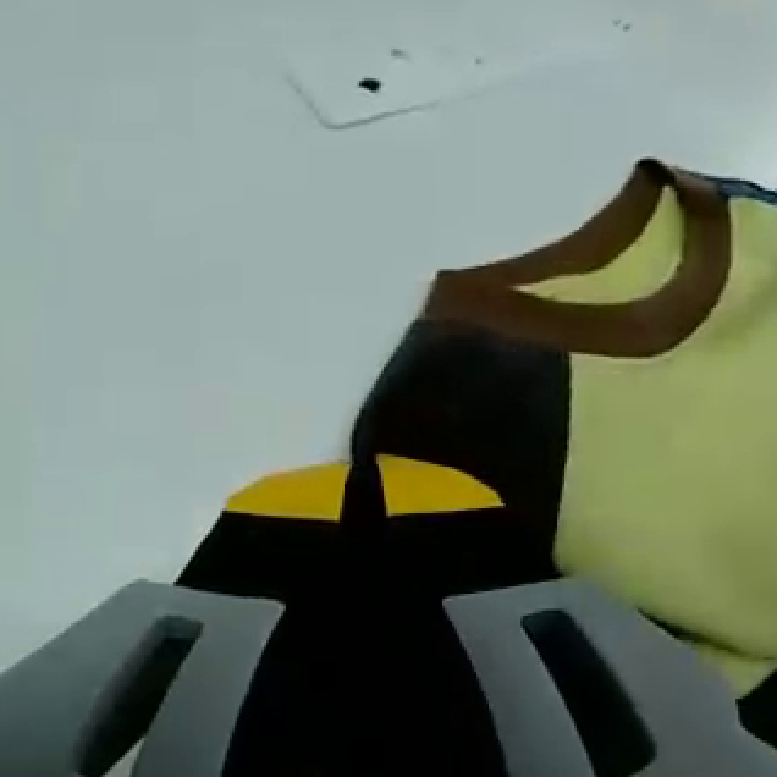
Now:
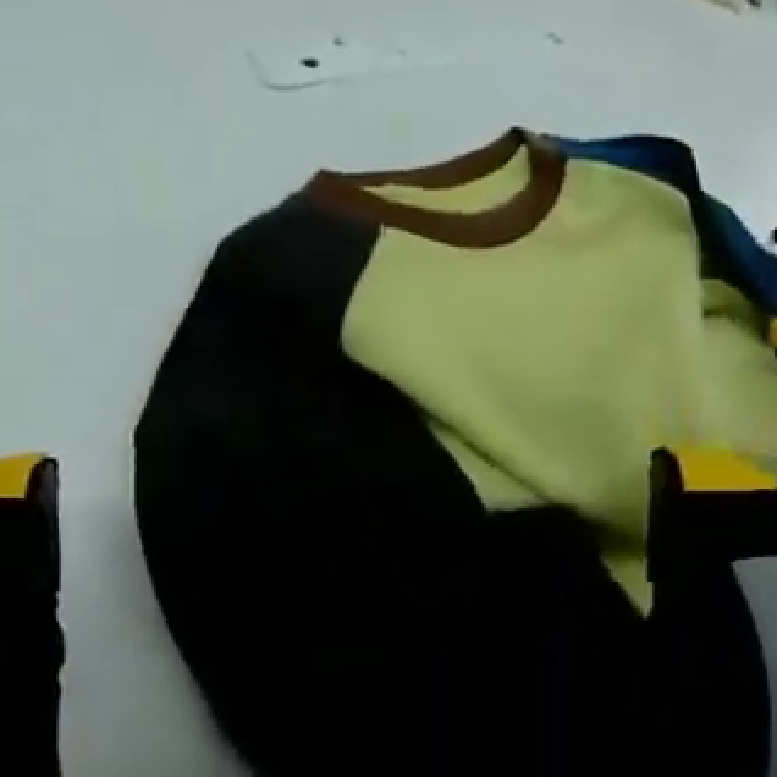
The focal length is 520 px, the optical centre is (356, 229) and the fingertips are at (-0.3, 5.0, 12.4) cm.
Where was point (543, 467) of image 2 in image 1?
out of view
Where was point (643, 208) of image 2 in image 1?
out of view
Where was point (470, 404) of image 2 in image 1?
[716, 596]
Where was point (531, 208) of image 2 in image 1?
[703, 276]
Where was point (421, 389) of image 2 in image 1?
[662, 595]
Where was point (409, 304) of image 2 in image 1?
[625, 463]
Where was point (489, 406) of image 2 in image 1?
[738, 597]
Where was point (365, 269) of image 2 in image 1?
[569, 431]
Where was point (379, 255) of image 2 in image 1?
[578, 400]
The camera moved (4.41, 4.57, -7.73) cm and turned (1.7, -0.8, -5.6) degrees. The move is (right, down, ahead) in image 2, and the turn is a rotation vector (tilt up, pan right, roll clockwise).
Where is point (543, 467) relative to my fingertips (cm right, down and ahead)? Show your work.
Match in image 1: out of view, so can't triangulate
Estimated depth ≈ 13.6 cm
Right of the camera ≈ 5.6 cm
Down from the camera ≈ 7.1 cm
From the fingertips = (right, down, depth) - fingertips = (5.6, 7.1, 13.6) - (-0.3, 5.0, 12.4) = (5.9, 2.1, 1.2) cm
Between the fingers? no
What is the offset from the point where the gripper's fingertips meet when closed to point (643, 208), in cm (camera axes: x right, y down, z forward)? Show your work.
Match in image 1: out of view, so can't triangulate
Estimated depth ≈ 23.3 cm
Right of the camera ≈ 14.5 cm
Down from the camera ≈ -1.0 cm
From the fingertips = (right, down, depth) - fingertips = (14.5, -1.0, 23.3) - (-0.3, 5.0, 12.4) = (14.8, -6.0, 10.9) cm
Between the fingers? no
